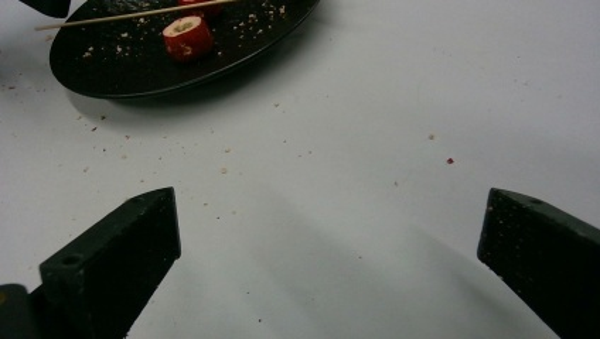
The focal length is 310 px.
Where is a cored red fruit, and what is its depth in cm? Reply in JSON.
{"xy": [186, 34], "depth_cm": 18.5}
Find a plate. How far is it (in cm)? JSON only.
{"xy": [111, 62], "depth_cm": 21.3}
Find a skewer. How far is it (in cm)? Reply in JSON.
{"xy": [74, 24], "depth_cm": 24.1}
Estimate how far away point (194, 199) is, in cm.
15.0
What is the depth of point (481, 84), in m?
0.16
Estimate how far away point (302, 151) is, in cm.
15.5
